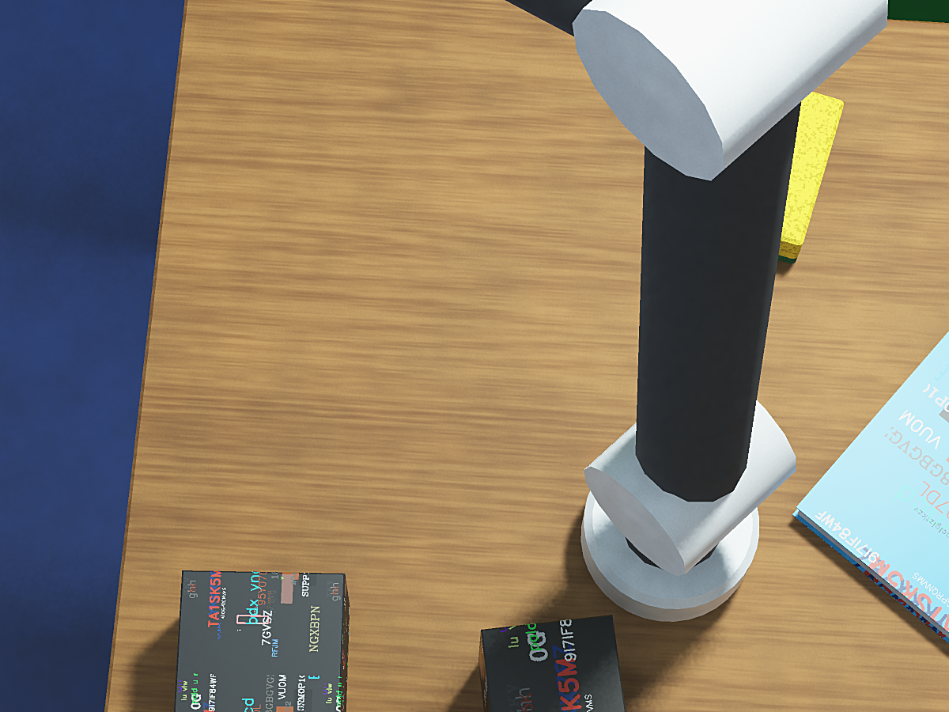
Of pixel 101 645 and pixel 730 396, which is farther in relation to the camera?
pixel 101 645

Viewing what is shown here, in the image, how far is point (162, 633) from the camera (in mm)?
1197

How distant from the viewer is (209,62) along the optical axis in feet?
4.275

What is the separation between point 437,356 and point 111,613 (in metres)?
0.987

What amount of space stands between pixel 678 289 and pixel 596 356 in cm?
38.1

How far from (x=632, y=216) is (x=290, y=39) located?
0.696 feet

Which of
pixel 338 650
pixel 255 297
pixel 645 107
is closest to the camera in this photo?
pixel 645 107

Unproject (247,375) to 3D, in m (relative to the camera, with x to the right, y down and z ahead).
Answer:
(-0.118, 0.010, 1.243)

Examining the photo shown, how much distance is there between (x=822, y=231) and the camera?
127.5cm

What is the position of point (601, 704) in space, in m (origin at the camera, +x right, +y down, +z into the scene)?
(0.059, 0.162, 1.111)

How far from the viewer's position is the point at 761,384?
1245 mm

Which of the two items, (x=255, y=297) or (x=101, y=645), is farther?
(x=101, y=645)

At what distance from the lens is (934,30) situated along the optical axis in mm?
1316

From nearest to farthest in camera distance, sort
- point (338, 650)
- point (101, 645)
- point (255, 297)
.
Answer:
1. point (338, 650)
2. point (255, 297)
3. point (101, 645)

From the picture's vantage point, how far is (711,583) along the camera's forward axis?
3.850 ft

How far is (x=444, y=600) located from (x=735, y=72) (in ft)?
1.789

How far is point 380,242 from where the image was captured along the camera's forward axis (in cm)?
126.9

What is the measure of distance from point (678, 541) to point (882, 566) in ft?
0.577

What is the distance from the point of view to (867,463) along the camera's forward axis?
1.216 m

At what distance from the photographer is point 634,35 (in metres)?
0.711

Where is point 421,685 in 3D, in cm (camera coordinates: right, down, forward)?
(-2.6, 16.4, 119.0)

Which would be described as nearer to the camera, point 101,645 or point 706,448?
point 706,448
